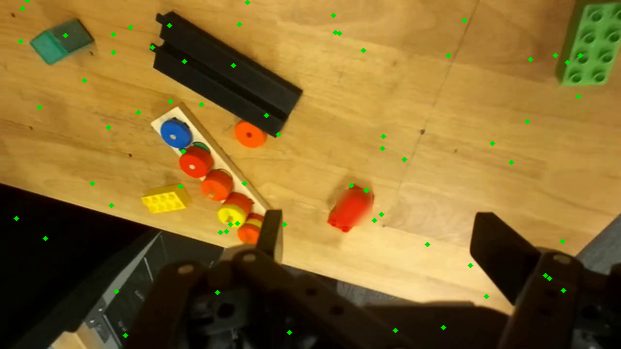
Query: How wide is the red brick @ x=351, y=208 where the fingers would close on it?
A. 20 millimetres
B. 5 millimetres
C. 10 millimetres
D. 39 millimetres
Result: D
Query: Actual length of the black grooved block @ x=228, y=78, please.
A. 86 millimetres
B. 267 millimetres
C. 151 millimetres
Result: C
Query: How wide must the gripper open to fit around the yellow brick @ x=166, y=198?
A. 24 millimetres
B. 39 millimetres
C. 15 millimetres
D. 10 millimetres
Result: B
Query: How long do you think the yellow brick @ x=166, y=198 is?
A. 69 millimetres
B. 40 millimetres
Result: A
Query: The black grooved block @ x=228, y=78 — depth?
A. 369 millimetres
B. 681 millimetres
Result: A
